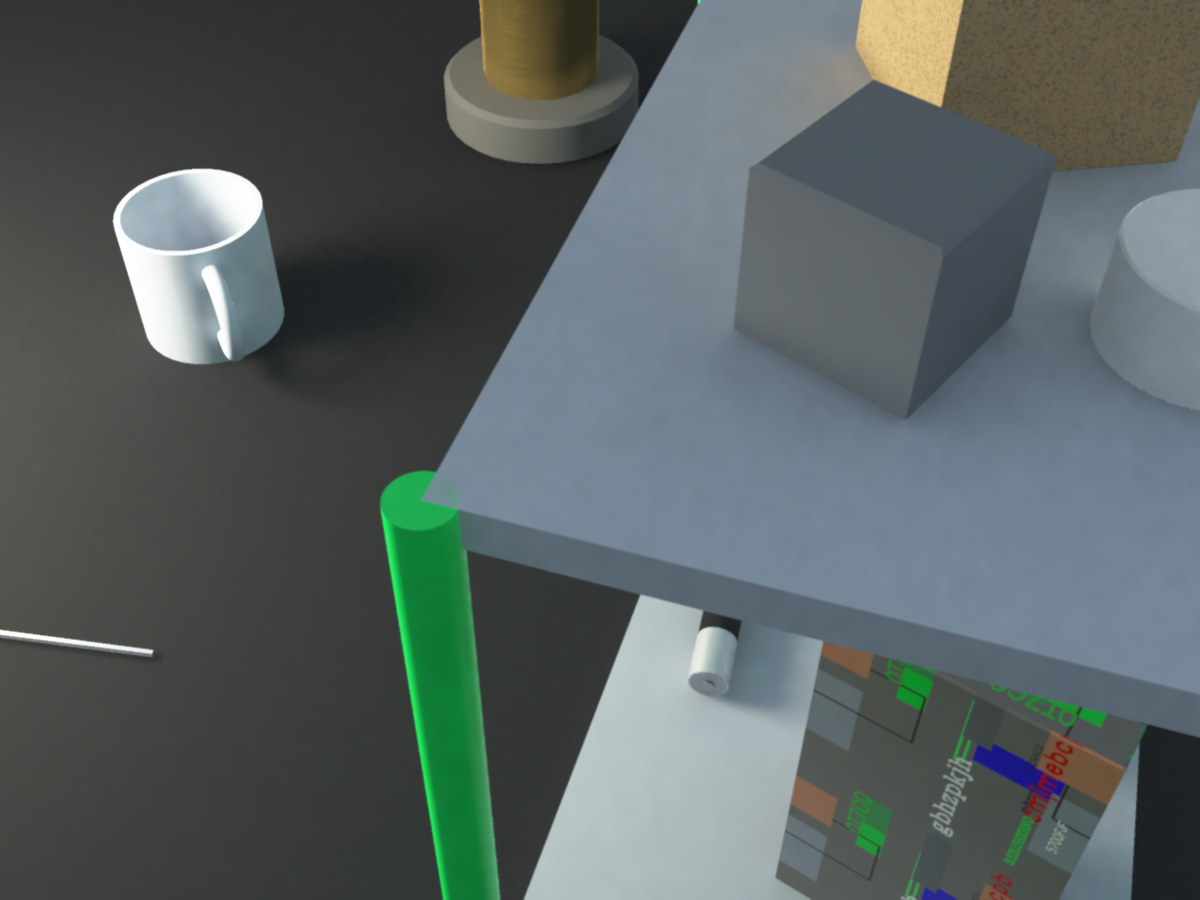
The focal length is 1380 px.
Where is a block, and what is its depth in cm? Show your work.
Pixel: (888, 243)
Endpoints: (825, 376), (936, 105)
Apparent size = sqrt((936 - 825)^2 + (376 - 105)^2) = 293 px
True size: about 7.2 cm
Distance = focal length * true size / apparent size = 1380 * 7.2 / 293 = 33.9 cm
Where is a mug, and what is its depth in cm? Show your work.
Pixel: (203, 275)
Endpoints: (179, 171), (218, 362)
Apparent size = sqrt((218 - 179)^2 + (362 - 171)^2) = 195 px
True size: about 11.2 cm
Distance = focal length * true size / apparent size = 1380 * 11.2 / 195 = 79.3 cm
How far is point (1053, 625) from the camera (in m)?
0.29
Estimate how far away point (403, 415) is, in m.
0.76
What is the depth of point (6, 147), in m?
0.94
